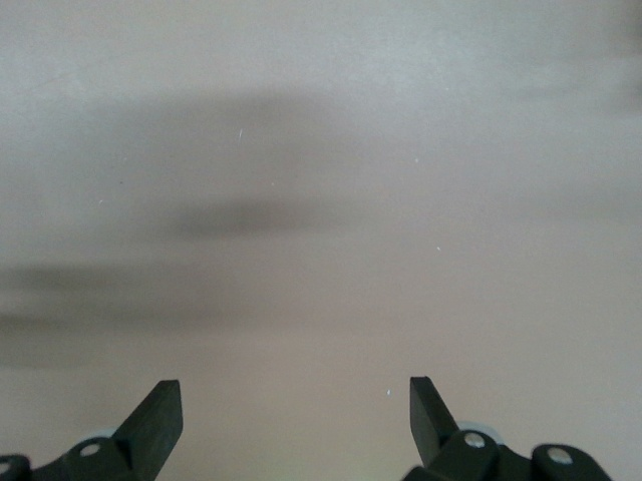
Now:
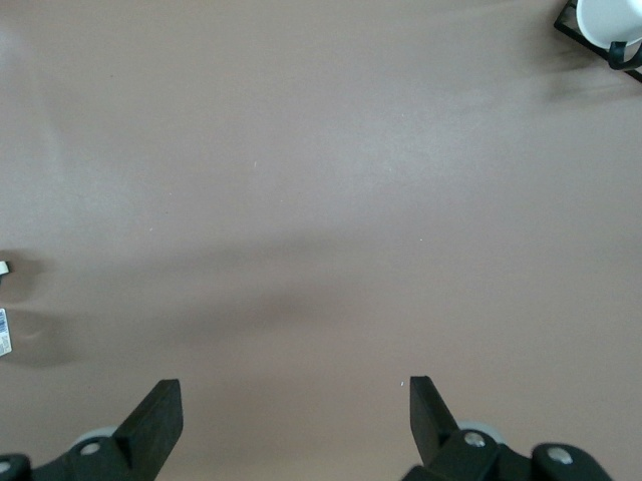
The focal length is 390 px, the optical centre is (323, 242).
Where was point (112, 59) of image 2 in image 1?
out of view
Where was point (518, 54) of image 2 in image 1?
[624, 19]
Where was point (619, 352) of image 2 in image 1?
[625, 384]
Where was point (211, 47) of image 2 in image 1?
out of view
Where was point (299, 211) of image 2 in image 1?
[294, 200]
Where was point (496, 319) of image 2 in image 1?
[504, 341]
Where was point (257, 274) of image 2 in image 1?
[236, 267]
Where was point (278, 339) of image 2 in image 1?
[256, 338]
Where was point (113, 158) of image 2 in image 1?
[43, 101]
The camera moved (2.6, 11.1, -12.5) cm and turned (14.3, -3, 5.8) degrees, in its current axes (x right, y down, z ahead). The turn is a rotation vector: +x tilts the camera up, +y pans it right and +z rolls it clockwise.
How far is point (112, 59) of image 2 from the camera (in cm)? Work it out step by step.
Same point in image 1: out of view, so can't triangulate
Estimated depth ≈ 55.5 cm
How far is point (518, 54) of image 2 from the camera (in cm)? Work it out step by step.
Same point in image 1: (624, 19)
Lens distortion: small
With the camera's turn undone = (624, 19) rotated by (-14.3, 3, -5.8) degrees = (604, 101)
Disparity in x = 604 - 518 = 86 px
Pixels from centre = 604 - 323 = 281 px
Depth = (focal length · move right - pixels from centre · move ahead) / disparity = (390 · 2.6 - 281 · (-12.5)) / 86 = (1014 - (-3512.5)) / 86 = 4526.5 / 86 = 52.6 cm
